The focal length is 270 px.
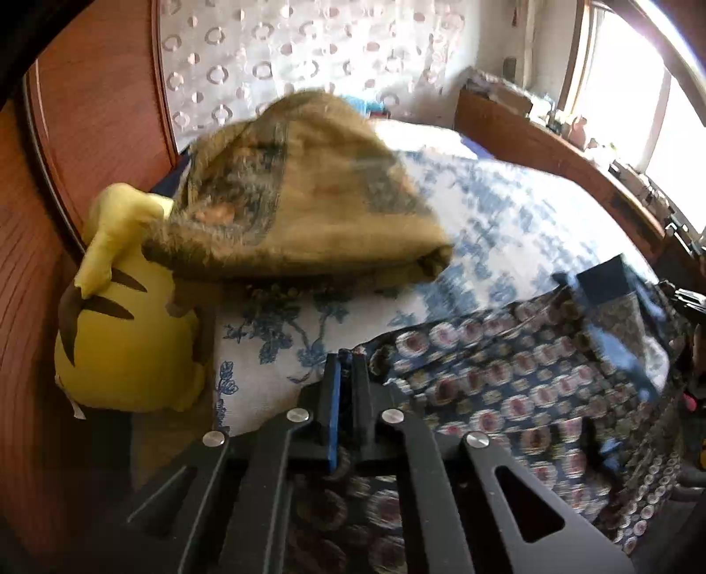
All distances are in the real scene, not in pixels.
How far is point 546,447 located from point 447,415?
67 millimetres

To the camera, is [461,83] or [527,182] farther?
[461,83]

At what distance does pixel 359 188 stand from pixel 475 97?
2.275m

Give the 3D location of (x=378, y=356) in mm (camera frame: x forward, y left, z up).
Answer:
(122, -15, -27)

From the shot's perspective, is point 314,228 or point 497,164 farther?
point 497,164

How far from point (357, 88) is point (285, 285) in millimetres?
2075

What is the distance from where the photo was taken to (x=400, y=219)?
0.150 metres

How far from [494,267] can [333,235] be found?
136 mm

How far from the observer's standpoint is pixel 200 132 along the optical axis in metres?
1.512

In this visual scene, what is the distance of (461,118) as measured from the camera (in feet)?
5.850

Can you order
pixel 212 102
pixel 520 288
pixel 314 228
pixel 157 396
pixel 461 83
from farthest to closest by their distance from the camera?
pixel 461 83
pixel 212 102
pixel 157 396
pixel 520 288
pixel 314 228

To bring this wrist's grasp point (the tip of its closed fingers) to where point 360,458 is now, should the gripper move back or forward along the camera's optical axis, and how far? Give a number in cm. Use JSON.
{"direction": "back", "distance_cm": 6.7}

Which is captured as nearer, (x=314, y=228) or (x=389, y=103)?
(x=314, y=228)

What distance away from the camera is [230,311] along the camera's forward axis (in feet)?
0.486

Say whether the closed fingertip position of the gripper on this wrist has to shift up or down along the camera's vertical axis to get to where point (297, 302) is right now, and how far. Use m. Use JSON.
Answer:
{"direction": "up", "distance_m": 0.032}

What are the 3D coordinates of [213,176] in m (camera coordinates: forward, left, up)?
(0.189, 0.109, 0.099)

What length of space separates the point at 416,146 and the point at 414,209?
111.3cm

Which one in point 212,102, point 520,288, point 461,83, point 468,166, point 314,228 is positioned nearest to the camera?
point 314,228

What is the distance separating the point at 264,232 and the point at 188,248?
42 millimetres

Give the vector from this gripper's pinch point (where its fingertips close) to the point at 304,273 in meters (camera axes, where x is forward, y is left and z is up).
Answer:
(0.005, 0.021, 0.047)

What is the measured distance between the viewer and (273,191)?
17.1 centimetres

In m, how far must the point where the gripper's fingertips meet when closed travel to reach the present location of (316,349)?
0.019

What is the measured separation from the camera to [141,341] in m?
0.260

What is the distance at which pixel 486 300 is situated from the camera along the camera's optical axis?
169 mm

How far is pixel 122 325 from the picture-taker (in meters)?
0.242

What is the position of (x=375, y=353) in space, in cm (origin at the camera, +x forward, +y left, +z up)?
(12.3, -1.3, -2.6)

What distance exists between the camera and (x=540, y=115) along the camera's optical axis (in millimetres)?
1185
